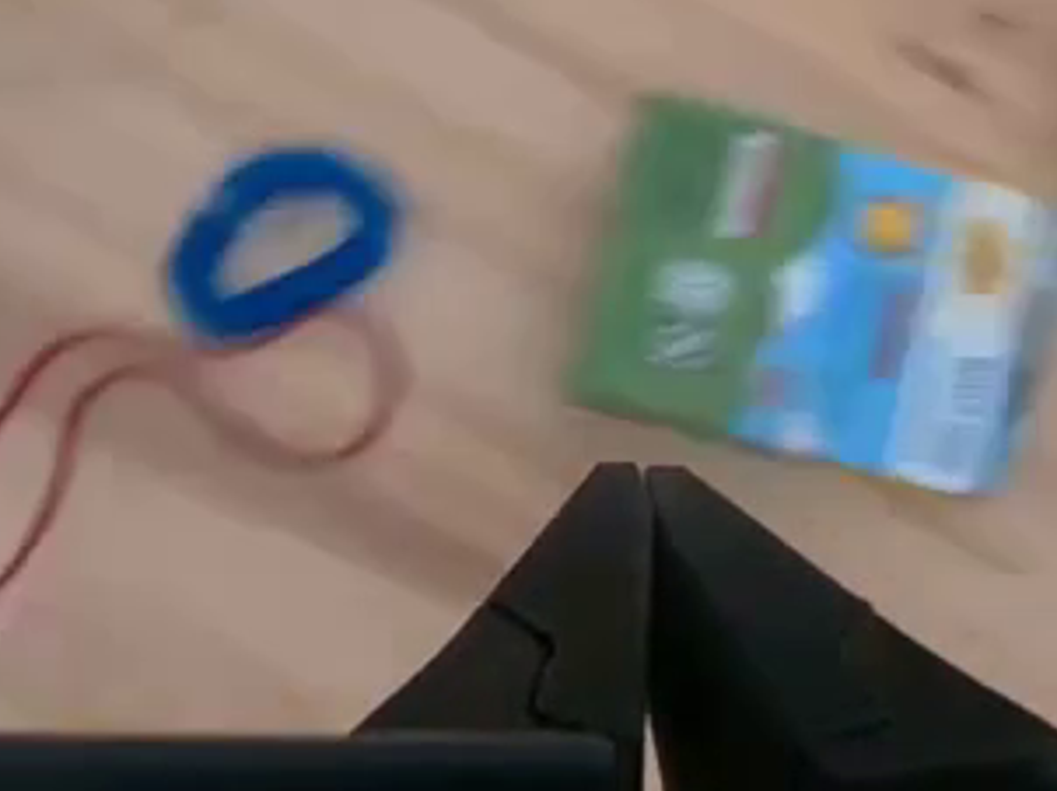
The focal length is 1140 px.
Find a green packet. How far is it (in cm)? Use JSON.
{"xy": [834, 285], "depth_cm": 25.7}
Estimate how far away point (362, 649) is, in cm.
27.6
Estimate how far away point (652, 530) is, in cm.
8.9
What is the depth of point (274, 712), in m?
0.275
